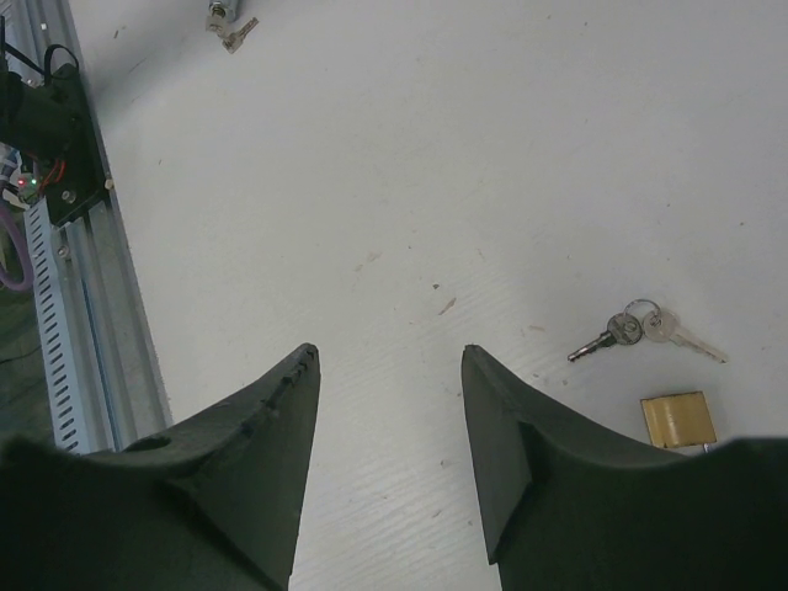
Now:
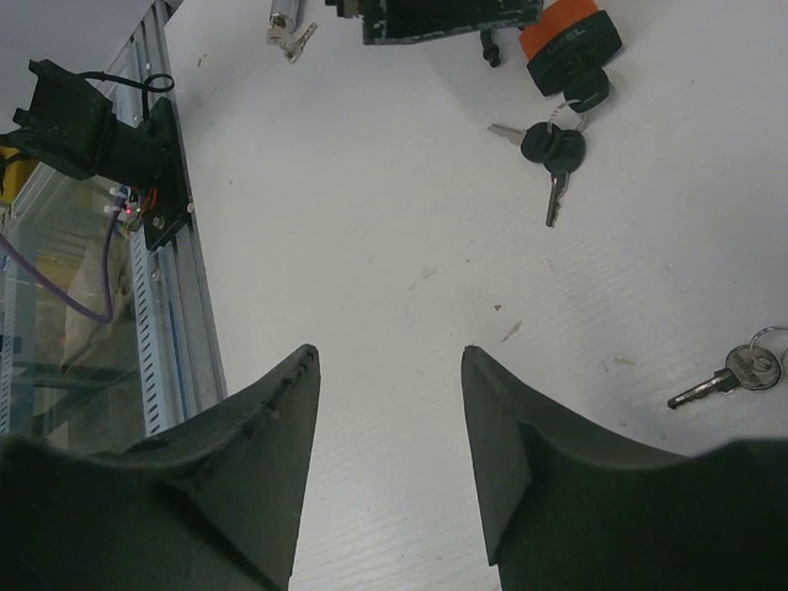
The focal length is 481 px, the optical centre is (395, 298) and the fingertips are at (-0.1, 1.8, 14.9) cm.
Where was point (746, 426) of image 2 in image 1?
[621, 372]
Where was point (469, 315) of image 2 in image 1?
[412, 293]
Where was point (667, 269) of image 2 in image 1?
[568, 258]
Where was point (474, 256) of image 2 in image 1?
[415, 243]
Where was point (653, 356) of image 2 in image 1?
[557, 323]
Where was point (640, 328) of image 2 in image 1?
[548, 302]
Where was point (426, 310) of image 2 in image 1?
[372, 289]
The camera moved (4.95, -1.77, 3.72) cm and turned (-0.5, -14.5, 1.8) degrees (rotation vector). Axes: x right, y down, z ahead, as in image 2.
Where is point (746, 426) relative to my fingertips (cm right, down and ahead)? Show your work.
In image 1: (621, 372)
Lens distortion: small
Without the rotation = (621, 372) rotated by (0.5, 14.5, -1.8) degrees = (796, 370)
Shift in y = 370 - 426 = -56 px
Pixels from centre = 370 - 298 = 72 px
Depth = (focal length * move down - pixels from centre * move ahead) / shift = (481 * (-1.77) - 72 * 3.72) / (-56) = (-851.37 - 267.84) / (-56) = -1119.21 / (-56) = 20.0 cm
Right of the camera: about 14.8 cm
Down from the camera: about 5.4 cm
Offset = (right, down, depth) - fingertips = (14.8, 5.4, 20.0) - (-0.1, 1.8, 14.9) = (14.9, 3.6, 5.1) cm
If I closed now, would that point be between the fingertips? no
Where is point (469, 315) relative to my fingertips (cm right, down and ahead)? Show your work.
In image 1: (412, 293)
Lens distortion: small
Without the rotation = (412, 293) rotated by (0.5, 14.5, -1.8) degrees = (537, 286)
Shift in x = 537 - 469 = 68 px
Pixels from centre = 537 - 395 = 142 px
Depth = (focal length * move right - pixels from centre * move ahead) / shift = (481 * 4.95 - 142 * 3.72) / 68 = (2380.95 - 528.24) / 68 = 1852.71 / 68 = 27.2 cm
Right of the camera = (x - centre x) * depth / focal length = (469 - 395) * 27.2 / 481 = 4.2 cm
Down from the camera = (y - centre y) * depth / focal length = (315 - 298) * 27.2 / 481 = 1.0 cm
Offset = (right, down, depth) - fingertips = (4.2, 1.0, 27.2) - (-0.1, 1.8, 14.9) = (4.3, -0.8, 12.3) cm
If I closed now, would that point be between the fingertips? no
